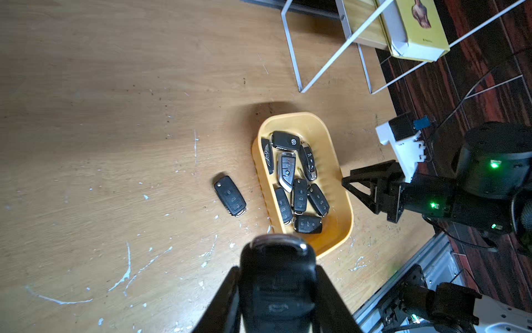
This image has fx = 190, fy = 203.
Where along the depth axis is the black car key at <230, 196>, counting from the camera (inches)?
12.6 in.
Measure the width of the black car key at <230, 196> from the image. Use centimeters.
3.4 cm.
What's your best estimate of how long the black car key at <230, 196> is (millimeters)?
69 mm.
